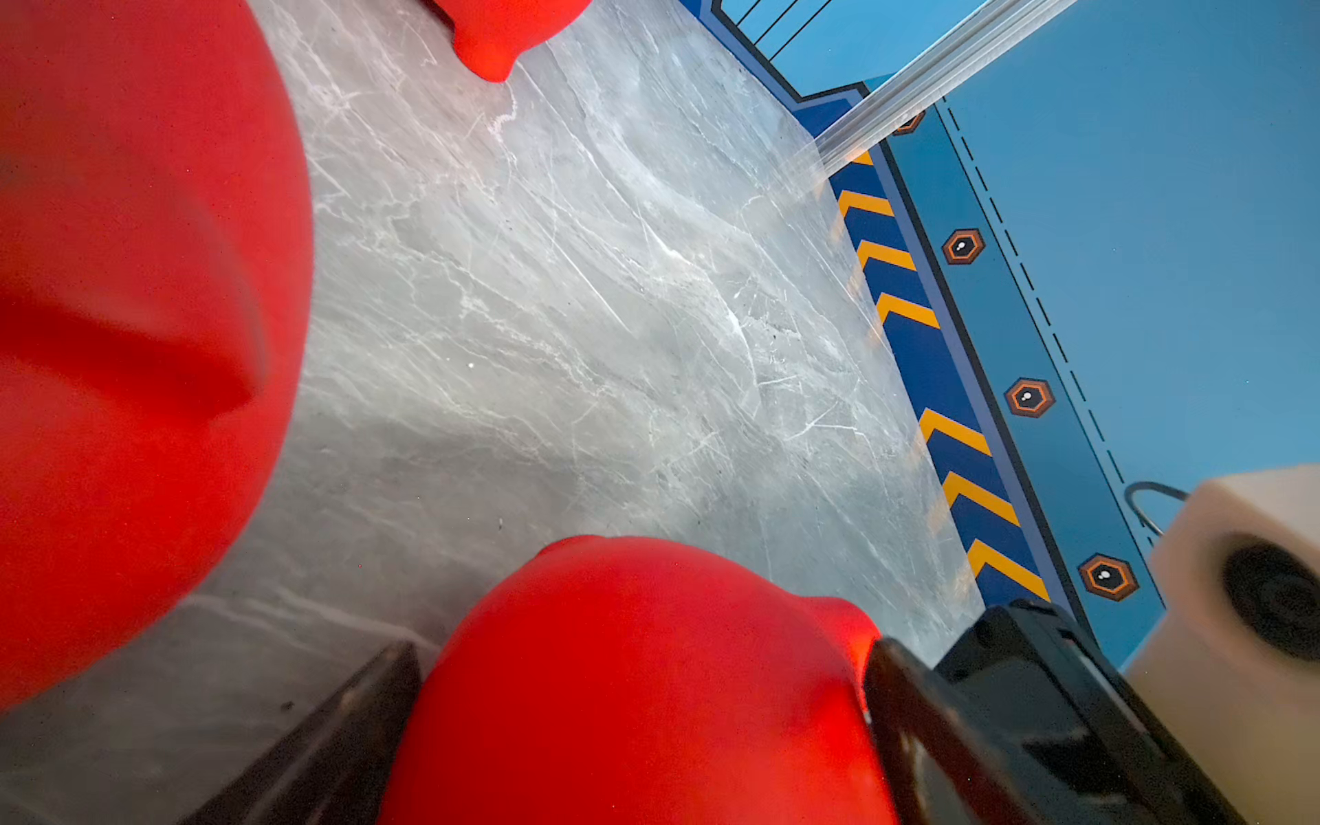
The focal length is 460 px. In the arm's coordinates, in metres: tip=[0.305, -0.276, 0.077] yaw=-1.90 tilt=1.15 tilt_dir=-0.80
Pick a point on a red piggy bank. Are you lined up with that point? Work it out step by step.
Red piggy bank: at (639, 689)
Spot straight below the gripper: (646, 666)
Offset right in the image ≈ -0.018 m
Offset up in the image ≈ -0.002 m
Image right, in the arm's axes = (cos(yaw), sin(yaw)) = (cos(-1.90), sin(-1.90)) = (-0.323, -0.946)
Image up, in the arm's axes = (-sin(yaw), cos(yaw)) = (0.946, -0.323)
Move = offset right × image right + offset up × image up = -0.018 × (-0.323, -0.946) + (-0.002) × (0.946, -0.323) = (0.004, 0.018) m
New position = tip + move = (0.305, -0.276) + (0.004, 0.018) = (0.309, -0.258) m
Length of the move = √(0.004² + 0.018²) = 0.018 m
Lined up (within 0.02 m)? 0.018 < 0.02, so yes
